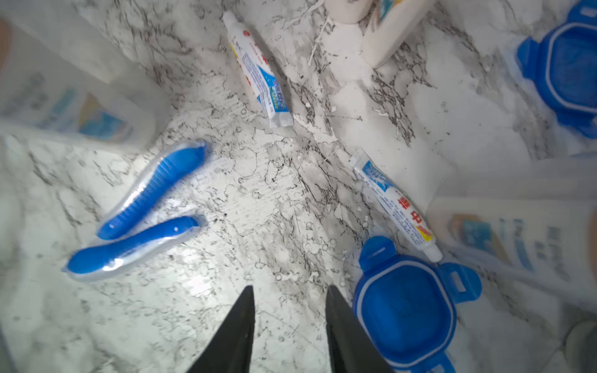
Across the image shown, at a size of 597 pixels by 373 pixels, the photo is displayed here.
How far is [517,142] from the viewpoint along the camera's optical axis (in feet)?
0.64

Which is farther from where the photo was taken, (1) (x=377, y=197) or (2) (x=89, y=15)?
(2) (x=89, y=15)

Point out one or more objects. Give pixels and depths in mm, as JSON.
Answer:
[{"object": "blue lid", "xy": [403, 310], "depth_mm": 182}]

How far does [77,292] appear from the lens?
0.18 metres

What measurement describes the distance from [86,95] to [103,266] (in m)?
0.12

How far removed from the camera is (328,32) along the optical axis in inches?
7.83

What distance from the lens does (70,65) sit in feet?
0.36

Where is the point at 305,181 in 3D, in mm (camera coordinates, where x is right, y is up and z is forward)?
(13, 0, 190)

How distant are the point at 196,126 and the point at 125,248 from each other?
11.1cm

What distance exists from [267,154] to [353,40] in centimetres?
13.1

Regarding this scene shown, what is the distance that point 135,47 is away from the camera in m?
0.20

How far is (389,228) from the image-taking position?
0.19 meters

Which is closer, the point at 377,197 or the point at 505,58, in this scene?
the point at 377,197

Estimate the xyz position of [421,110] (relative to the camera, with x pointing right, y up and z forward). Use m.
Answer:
(0.123, 0.062, 0.196)

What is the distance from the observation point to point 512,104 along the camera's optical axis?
0.650ft

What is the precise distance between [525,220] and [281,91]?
0.577ft

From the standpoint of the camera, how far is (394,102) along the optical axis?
19.6 centimetres
